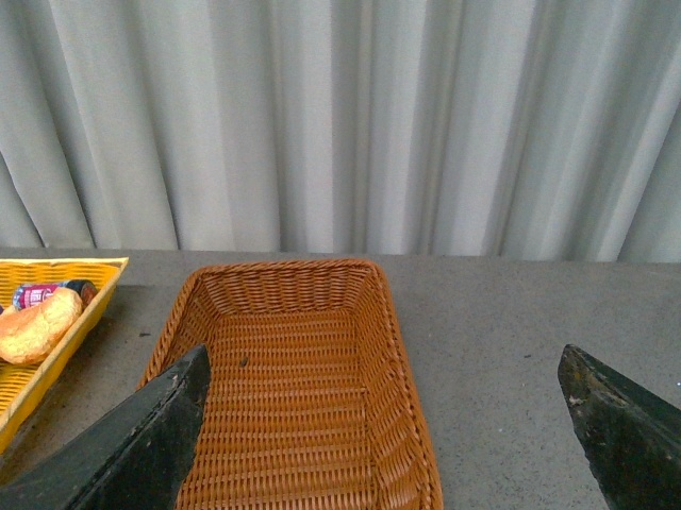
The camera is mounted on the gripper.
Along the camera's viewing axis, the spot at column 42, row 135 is 60.6 centimeters out.
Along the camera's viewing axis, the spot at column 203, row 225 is 69.4 centimeters out.
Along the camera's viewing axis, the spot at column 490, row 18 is 53.9 centimeters out.
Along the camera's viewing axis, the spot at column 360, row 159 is 66.5 centimeters out.
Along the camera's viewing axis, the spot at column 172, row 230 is 70.3 centimeters out.
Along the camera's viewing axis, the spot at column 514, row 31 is 53.2 centimeters out.
